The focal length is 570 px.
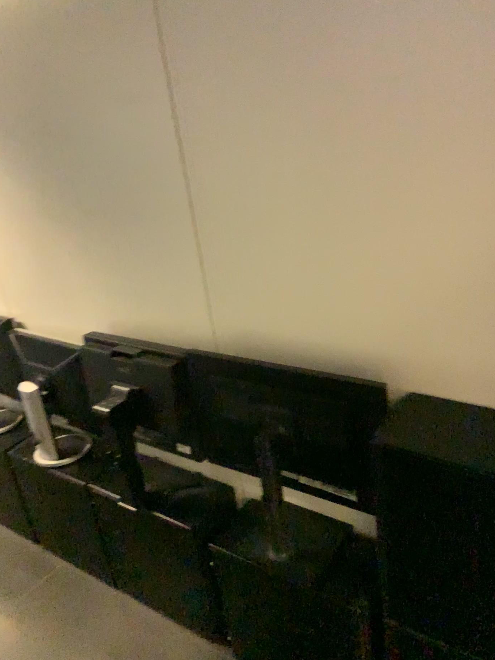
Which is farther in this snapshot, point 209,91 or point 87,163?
point 87,163

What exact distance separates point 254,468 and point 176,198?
722 millimetres

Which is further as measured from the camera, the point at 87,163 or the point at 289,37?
the point at 87,163

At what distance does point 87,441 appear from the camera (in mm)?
2145

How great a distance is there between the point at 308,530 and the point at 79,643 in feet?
3.02

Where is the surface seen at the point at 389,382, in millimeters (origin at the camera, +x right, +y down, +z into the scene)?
(320, 117, 1294)

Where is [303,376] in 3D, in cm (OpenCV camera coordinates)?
(13, 11, 139)

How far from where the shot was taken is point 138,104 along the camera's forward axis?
1404 mm

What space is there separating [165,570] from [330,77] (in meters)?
1.53

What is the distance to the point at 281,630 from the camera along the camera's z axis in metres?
1.54

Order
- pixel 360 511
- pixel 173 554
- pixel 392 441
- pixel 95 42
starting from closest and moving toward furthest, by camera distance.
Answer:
pixel 392 441 → pixel 95 42 → pixel 360 511 → pixel 173 554

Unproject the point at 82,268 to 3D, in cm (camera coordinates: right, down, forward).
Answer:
(-52, -19, 181)

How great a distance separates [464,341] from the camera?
1145mm

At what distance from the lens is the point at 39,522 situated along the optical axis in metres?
2.34

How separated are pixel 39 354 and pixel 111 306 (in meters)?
0.41

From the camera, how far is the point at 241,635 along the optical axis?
5.69 ft

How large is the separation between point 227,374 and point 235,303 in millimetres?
182

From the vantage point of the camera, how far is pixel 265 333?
57.3 inches

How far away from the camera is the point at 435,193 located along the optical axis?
106cm

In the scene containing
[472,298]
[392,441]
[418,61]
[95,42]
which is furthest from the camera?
[95,42]

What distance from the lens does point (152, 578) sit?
193cm

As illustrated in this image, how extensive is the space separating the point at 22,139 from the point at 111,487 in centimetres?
110

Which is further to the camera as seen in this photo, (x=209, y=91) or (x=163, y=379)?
(x=163, y=379)
